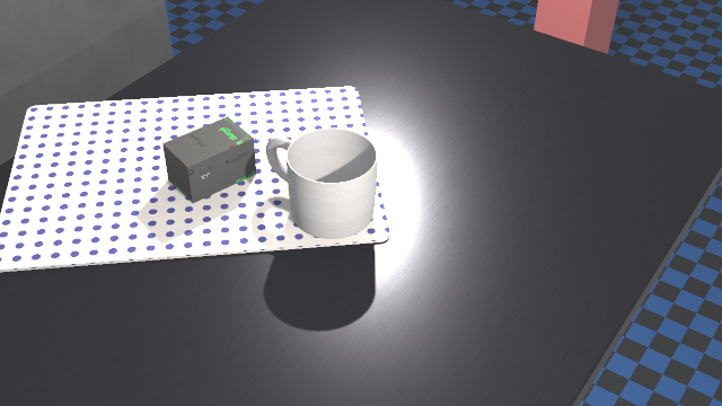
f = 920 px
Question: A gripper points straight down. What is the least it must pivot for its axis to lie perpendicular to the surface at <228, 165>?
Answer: 90°

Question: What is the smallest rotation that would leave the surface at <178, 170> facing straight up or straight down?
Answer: 90°

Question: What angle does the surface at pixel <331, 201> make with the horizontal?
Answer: 89°

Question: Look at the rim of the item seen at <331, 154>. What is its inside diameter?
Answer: 3 inches

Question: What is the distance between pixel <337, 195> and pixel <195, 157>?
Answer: 6 inches

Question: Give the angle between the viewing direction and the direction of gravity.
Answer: 49°

